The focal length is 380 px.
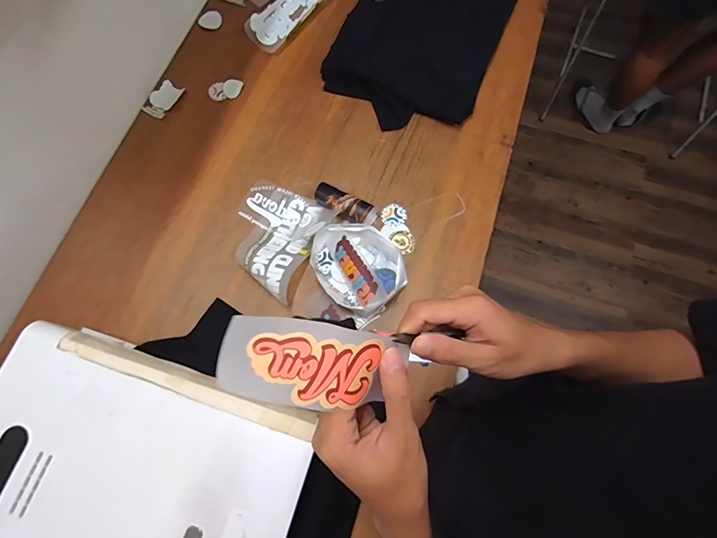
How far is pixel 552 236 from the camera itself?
5.477ft

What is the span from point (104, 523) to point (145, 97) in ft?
3.05

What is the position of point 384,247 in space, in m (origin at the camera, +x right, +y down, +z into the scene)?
(0.055, -0.046, 0.789)

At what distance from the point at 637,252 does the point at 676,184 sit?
43.4cm

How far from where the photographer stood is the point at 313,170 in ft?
2.91

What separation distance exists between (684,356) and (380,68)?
0.81 meters

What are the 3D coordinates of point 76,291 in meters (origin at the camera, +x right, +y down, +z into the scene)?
(-0.607, 0.048, 0.822)

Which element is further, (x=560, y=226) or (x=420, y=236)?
(x=560, y=226)

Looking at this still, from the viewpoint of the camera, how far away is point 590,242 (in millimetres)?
1642

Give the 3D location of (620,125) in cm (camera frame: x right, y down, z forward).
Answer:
(122.0, -66.8, 177.4)

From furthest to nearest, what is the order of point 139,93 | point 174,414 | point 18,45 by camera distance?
point 139,93
point 18,45
point 174,414

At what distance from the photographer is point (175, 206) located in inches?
34.63

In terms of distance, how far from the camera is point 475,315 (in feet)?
0.92

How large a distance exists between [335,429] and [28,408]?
0.59 metres

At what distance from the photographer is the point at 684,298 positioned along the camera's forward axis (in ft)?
5.13

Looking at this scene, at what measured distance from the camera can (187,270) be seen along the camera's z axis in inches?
32.30

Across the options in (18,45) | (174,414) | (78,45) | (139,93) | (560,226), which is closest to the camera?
(174,414)

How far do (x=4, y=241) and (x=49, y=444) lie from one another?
462 mm

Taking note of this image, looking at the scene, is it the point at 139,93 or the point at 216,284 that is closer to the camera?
the point at 216,284

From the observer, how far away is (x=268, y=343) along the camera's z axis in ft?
0.83

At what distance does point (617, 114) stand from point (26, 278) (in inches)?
86.13

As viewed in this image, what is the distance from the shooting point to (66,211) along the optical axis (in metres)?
0.87

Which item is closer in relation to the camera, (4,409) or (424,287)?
(4,409)
